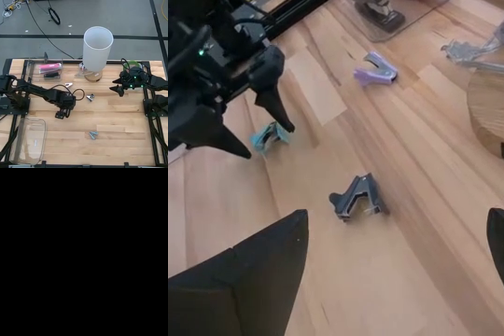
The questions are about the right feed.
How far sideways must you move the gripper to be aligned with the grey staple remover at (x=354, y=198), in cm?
2.9 centimeters left.

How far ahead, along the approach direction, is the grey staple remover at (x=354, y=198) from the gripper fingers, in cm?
Approximately 17.9 centimeters.

